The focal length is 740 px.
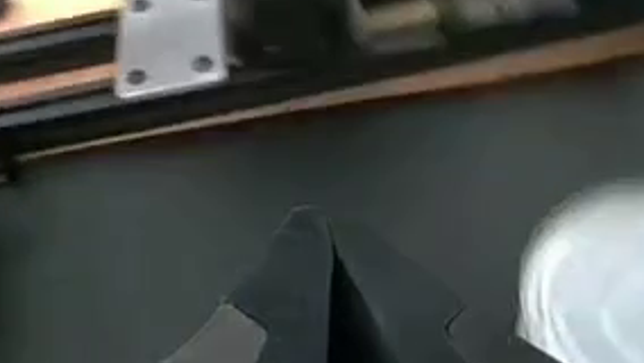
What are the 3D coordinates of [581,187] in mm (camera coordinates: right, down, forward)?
(98, 2, 288)

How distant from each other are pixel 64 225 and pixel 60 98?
62 millimetres

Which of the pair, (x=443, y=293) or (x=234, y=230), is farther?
(x=234, y=230)

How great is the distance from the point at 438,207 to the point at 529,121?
0.06m

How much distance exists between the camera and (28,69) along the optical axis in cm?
35.1

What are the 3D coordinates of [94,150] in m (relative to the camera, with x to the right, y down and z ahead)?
(-0.104, -0.014, 0.329)

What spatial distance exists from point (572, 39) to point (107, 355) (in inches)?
9.15

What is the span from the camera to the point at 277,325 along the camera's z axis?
71 millimetres

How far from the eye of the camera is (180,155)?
0.32m

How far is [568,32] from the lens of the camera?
0.33 meters

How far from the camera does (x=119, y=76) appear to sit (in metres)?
0.32

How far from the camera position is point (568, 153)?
0.30 m

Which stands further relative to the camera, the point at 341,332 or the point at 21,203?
the point at 21,203

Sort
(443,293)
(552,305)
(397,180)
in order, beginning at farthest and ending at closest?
(397,180), (552,305), (443,293)

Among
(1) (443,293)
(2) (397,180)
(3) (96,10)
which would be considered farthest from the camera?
(3) (96,10)

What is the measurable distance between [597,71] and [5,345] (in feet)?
0.88

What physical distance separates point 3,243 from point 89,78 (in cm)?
9.1

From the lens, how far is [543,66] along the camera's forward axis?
329 mm

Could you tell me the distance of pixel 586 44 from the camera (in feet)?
1.08

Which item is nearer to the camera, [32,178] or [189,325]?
[189,325]

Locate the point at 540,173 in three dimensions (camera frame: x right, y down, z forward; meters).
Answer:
(0.084, -0.004, 0.294)

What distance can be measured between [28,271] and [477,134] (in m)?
0.19

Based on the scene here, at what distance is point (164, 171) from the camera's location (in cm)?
31.7
